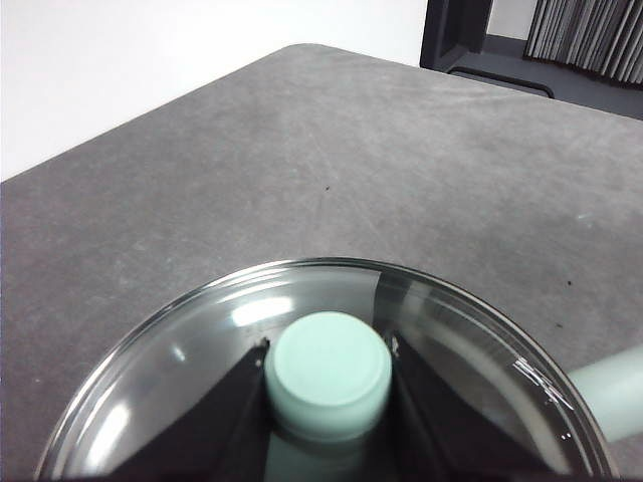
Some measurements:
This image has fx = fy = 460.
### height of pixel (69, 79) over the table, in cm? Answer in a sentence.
It's 7.1 cm up.

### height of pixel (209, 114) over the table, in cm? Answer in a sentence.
Its height is 0.0 cm.

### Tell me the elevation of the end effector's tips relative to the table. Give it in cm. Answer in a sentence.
The drop is 17.6 cm.

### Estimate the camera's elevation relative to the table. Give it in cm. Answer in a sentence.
The camera is at 28.0 cm.

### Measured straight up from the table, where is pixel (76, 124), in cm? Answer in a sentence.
Its height is 2.1 cm.

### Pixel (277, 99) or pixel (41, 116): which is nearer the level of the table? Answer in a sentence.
Pixel (277, 99) is lower.

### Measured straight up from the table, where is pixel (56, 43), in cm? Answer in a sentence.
Its height is 10.9 cm.

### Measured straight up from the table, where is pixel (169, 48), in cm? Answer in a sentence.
Its height is 6.4 cm.

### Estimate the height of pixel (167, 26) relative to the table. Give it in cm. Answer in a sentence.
It's 9.1 cm up.

